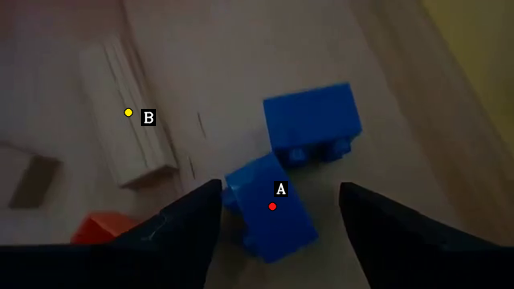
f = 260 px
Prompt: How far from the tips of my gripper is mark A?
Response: 26 mm

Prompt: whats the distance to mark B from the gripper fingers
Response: 77 mm

